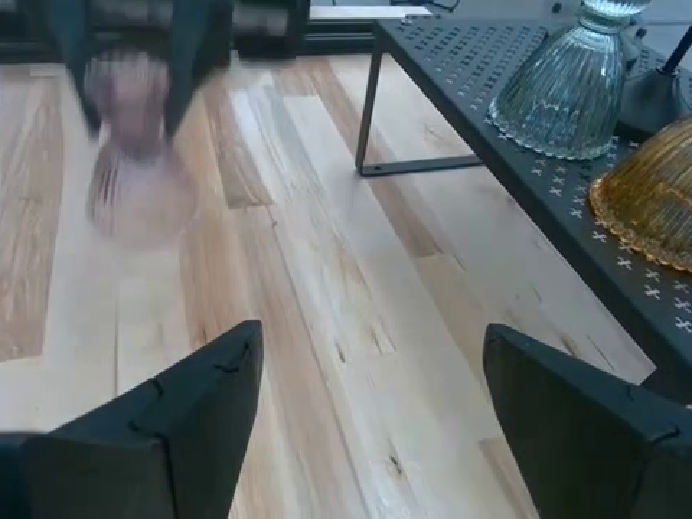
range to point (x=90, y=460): 0.043 meters
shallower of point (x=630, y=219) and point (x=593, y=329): Point (x=630, y=219)
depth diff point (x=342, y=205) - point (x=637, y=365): 0.083 meters
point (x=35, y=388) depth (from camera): 0.267 meters
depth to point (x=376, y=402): 0.291 meters
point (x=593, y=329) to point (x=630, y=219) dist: 0.173 meters
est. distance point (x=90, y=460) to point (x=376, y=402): 0.262 meters
